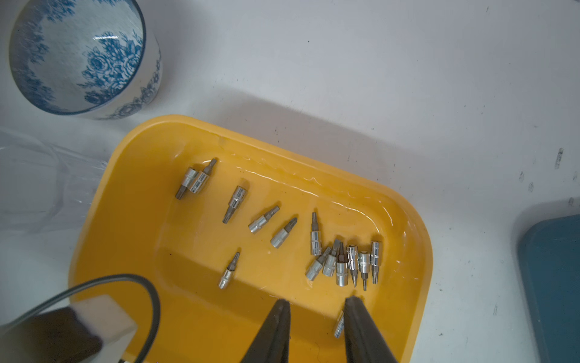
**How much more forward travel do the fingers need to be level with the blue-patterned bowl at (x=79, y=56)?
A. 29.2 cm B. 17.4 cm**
B. 17.4 cm

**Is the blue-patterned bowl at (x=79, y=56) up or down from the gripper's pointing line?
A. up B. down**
A. up

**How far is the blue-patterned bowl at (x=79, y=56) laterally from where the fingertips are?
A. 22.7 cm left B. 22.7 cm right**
A. 22.7 cm left

